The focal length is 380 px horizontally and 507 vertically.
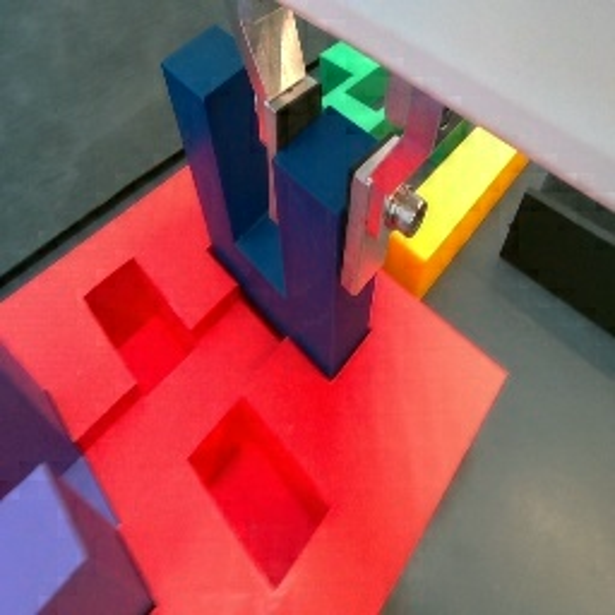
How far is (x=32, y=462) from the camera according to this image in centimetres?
16.3

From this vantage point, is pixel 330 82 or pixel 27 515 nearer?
pixel 27 515

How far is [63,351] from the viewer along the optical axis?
20.0cm

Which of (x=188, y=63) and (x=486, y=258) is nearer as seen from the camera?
(x=188, y=63)

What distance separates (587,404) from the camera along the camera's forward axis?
0.236 m

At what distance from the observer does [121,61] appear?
33.6cm

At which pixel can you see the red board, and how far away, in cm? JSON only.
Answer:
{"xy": [407, 397], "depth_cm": 18.3}

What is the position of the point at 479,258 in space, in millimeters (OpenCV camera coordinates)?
(142, -31, 297)

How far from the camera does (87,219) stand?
0.331m

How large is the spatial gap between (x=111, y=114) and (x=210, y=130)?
0.734 ft

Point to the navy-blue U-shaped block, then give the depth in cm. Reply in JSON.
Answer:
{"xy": [287, 229], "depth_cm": 15.3}

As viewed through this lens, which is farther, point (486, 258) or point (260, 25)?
point (486, 258)

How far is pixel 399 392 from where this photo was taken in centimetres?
18.4

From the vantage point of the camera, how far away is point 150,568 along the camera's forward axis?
0.150 meters

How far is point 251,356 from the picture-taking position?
0.207 m

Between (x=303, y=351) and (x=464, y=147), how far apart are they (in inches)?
8.15

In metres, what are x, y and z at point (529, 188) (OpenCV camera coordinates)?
(0.161, -0.064, 0.262)

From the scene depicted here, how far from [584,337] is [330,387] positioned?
19.8 cm

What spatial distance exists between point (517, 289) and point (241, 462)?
22.2 centimetres
